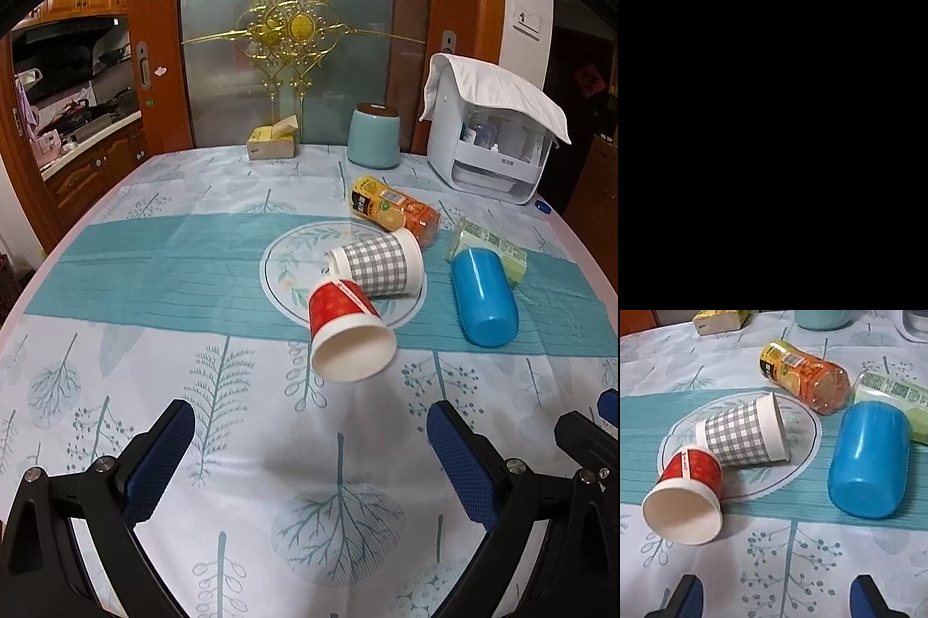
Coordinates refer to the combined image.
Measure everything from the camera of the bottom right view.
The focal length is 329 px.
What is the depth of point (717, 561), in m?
0.286
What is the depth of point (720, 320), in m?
0.626
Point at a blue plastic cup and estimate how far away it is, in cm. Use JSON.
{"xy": [869, 458], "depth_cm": 26.5}
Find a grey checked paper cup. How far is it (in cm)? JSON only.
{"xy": [746, 434], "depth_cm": 31.3}
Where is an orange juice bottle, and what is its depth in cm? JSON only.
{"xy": [808, 381], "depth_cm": 36.6}
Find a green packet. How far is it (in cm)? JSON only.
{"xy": [910, 405], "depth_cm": 30.9}
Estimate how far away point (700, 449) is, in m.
0.314
